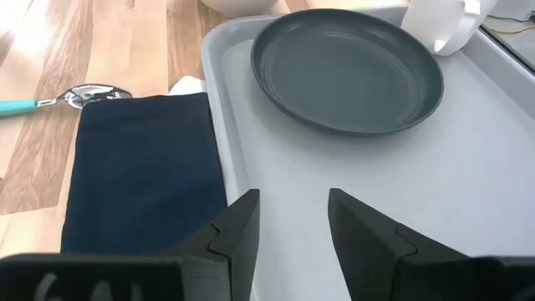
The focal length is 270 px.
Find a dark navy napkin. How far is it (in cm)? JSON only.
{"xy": [147, 191], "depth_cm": 21.3}
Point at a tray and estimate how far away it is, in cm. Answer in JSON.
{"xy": [443, 174], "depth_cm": 24.8}
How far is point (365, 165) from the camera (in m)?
0.250
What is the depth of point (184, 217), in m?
0.203
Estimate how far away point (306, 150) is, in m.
0.256
